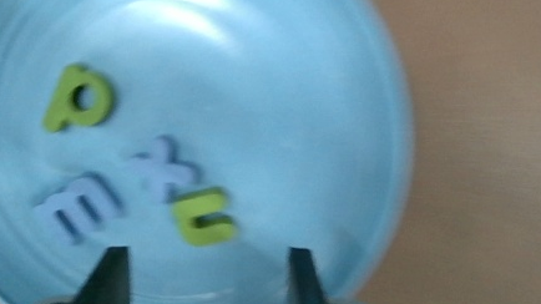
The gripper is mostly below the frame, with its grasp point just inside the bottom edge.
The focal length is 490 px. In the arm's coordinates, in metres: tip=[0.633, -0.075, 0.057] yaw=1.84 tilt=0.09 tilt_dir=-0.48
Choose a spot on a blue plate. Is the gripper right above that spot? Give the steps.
Blue plate: at (333, 52)
Where the gripper would land: (220, 232)
Offset right in the image ~ 0.047 m
Offset up in the image ~ 0.077 m
Image right, in the arm's axes = (cos(yaw), sin(yaw)) = (cos(1.84), sin(1.84)) = (-0.266, 0.964)
Image up, in the arm's axes = (-sin(yaw), cos(yaw)) = (-0.964, -0.266)
Move = offset right * image right + offset up * image up = 0.047 * (-0.266, 0.964) + 0.077 * (-0.964, -0.266) = (-0.087, 0.025) m
Goal = tip + move = (0.633, -0.075) + (-0.087, 0.025) = (0.546, -0.050) m
Length of the move = sqrt((-0.087)**2 + 0.025**2) = 0.091 m
Lined up (within 0.02 m)? 0.091 >= 0.02, so no
